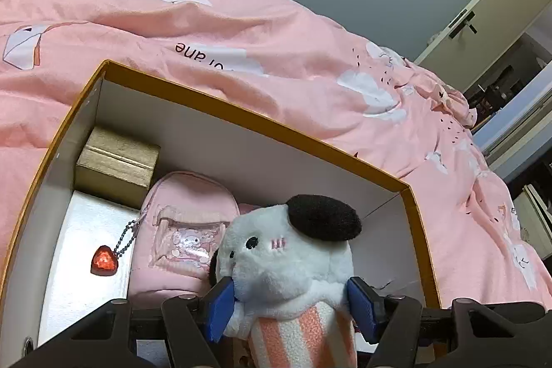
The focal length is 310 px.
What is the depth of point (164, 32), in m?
0.374
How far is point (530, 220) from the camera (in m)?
1.693
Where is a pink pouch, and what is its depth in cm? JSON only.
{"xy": [187, 211], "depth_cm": 23.5}
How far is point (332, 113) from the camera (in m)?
0.486
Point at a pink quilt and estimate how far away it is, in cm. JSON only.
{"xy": [148, 5], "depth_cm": 34.4}
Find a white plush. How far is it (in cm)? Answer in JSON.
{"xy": [292, 272], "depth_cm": 12.7}
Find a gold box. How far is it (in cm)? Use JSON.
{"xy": [116, 164], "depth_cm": 19.6}
